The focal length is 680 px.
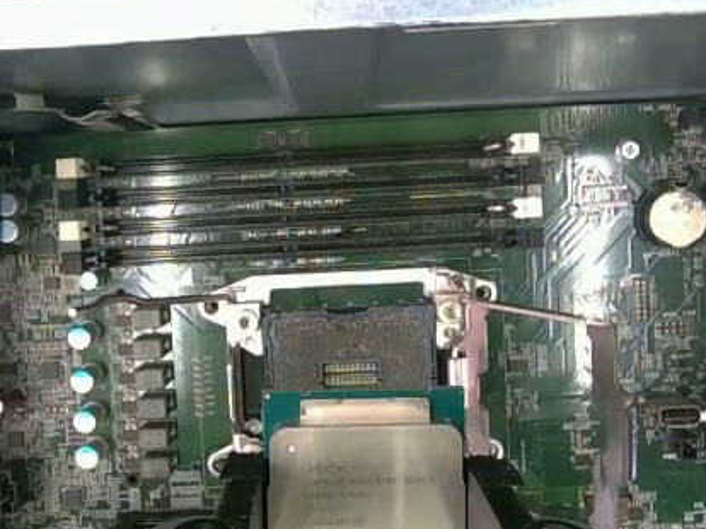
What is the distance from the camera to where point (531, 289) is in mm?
241

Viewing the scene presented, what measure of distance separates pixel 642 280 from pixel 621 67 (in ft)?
0.297

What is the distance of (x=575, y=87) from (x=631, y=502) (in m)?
0.148

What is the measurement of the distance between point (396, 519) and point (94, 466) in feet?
0.460

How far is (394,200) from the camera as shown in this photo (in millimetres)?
235

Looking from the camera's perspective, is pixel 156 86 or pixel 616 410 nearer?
pixel 156 86

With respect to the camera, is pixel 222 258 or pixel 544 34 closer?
pixel 544 34

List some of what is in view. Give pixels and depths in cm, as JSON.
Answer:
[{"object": "cpu", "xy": [369, 511], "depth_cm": 14.8}, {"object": "open motherboard socket", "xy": [348, 350], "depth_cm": 23.8}]

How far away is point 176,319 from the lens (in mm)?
239

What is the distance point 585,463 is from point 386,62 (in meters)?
0.166

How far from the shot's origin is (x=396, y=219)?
9.29 inches

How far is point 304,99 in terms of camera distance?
0.205m

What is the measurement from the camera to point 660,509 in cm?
24.9

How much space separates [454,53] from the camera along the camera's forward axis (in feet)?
0.498

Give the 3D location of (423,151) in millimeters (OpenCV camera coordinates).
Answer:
(24, -40, 233)

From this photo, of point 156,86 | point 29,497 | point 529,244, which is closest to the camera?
point 156,86

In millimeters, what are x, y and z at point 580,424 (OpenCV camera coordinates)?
(81, 56, 246)

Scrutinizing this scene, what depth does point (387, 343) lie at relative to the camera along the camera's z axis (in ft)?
0.780
